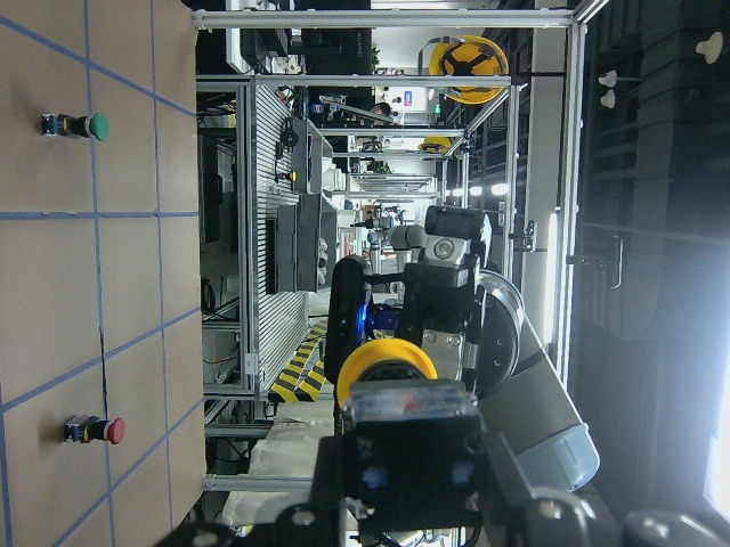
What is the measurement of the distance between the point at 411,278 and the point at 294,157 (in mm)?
2345

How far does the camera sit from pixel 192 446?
1.340m

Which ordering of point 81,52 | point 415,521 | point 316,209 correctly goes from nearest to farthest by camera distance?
point 415,521 → point 81,52 → point 316,209

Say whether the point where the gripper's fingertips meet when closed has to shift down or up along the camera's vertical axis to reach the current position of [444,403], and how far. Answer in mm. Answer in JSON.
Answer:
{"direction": "up", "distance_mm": 24}

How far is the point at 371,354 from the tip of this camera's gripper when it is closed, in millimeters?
57

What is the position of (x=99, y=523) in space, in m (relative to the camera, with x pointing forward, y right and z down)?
(0.903, -0.459, 0.425)

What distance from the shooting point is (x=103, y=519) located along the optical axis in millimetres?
915

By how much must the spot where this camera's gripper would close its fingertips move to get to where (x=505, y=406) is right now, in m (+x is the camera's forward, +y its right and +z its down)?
(0.259, 0.097, 0.046)

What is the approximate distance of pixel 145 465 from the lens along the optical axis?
1.074m

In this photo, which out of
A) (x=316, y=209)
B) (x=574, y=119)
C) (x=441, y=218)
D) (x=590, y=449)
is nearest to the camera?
(x=441, y=218)

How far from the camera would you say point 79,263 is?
0.830 meters

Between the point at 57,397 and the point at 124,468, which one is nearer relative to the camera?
the point at 57,397

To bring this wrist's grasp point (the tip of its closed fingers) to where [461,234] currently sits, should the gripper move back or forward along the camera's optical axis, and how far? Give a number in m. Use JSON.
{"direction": "forward", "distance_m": 0.081}

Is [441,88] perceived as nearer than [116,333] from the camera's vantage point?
No

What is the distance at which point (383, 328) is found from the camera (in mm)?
324

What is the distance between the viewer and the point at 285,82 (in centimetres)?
184.4

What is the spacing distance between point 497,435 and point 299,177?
8.090 ft

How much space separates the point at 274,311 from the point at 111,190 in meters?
1.386

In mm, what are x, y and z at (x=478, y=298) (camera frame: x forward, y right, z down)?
(277, 58, 12)

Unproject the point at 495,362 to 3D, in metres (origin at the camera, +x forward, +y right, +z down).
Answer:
(0.339, 0.082, 0.056)

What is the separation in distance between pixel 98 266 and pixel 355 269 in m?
0.703

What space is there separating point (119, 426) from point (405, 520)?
829 mm

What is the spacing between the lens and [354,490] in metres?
0.139

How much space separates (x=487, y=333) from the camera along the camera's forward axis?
329 mm

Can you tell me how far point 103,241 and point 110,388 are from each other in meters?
0.259

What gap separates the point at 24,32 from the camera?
691 mm

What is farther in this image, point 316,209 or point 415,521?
point 316,209
